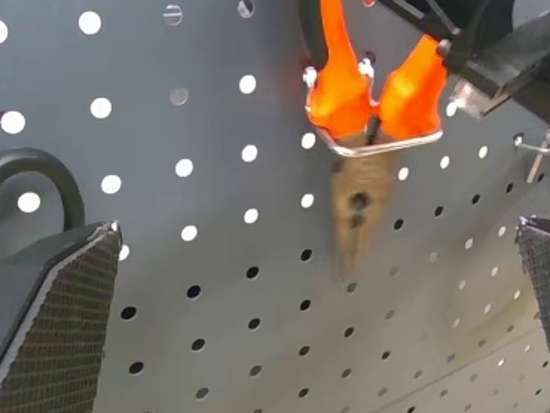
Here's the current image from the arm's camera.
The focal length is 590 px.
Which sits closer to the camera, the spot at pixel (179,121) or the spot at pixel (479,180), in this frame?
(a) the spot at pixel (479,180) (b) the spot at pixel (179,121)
b
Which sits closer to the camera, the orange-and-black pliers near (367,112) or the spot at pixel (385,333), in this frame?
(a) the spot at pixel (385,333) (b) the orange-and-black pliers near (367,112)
b
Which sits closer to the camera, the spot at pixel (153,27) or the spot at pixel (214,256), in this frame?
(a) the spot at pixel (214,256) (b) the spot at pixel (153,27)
b
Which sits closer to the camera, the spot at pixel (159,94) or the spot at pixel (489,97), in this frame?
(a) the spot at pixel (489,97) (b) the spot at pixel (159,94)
a
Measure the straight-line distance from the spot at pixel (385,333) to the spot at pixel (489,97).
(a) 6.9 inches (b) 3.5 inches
a
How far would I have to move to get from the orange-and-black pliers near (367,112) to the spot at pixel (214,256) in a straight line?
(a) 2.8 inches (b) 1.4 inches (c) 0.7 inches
a
